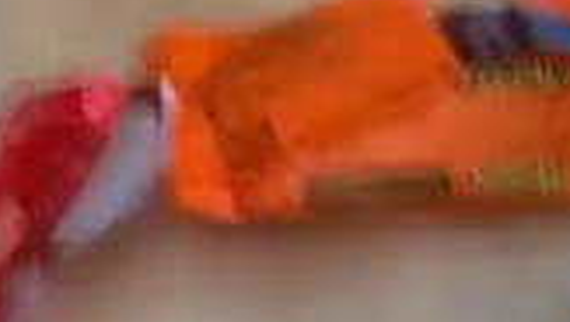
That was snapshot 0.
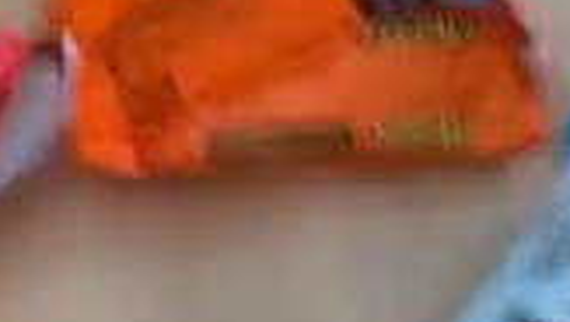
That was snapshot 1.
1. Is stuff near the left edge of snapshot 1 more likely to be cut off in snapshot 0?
No.
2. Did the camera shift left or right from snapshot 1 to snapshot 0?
Left.
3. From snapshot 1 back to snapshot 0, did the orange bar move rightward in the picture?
Yes.
